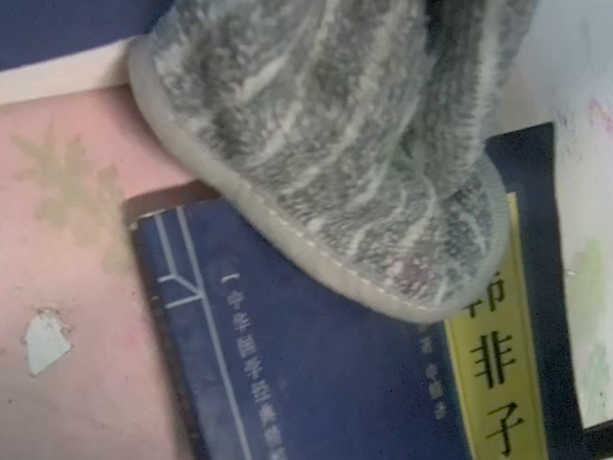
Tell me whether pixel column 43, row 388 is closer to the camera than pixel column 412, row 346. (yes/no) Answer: yes
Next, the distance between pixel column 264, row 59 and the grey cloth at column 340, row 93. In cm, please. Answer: 1.6 centimeters
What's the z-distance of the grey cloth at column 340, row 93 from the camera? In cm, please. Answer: 10.3 centimeters
